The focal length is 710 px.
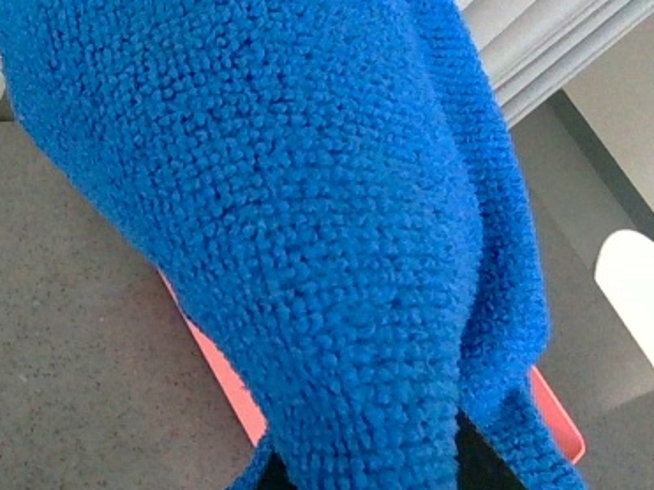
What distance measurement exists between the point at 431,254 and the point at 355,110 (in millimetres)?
22

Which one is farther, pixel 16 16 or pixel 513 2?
pixel 513 2

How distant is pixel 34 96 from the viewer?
0.332 feet

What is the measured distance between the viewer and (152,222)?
87mm

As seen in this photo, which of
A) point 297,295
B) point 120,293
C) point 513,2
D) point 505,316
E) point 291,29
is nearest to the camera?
point 297,295

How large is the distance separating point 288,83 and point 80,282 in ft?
1.538

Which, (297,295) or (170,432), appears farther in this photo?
(170,432)

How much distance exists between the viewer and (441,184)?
9.6 cm

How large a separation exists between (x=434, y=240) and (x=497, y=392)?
0.121 feet

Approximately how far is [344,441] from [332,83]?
47 mm

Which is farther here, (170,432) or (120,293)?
(120,293)

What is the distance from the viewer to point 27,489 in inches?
16.34

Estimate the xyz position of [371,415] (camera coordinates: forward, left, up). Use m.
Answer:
(0.071, -0.004, -0.017)

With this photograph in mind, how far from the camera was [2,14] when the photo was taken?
4.17 inches

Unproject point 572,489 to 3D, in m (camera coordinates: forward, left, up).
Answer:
(0.102, -0.035, -0.035)

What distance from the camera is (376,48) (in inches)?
4.11

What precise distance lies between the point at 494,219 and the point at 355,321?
0.199ft

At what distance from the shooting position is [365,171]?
8.5cm

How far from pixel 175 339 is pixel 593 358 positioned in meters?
0.612

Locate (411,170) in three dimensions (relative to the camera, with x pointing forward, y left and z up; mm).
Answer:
(91, -11, 10)

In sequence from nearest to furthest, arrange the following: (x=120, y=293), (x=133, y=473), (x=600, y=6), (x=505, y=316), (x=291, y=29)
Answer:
(x=291, y=29), (x=505, y=316), (x=133, y=473), (x=120, y=293), (x=600, y=6)

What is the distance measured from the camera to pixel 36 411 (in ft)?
1.460

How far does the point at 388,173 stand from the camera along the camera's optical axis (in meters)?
0.087
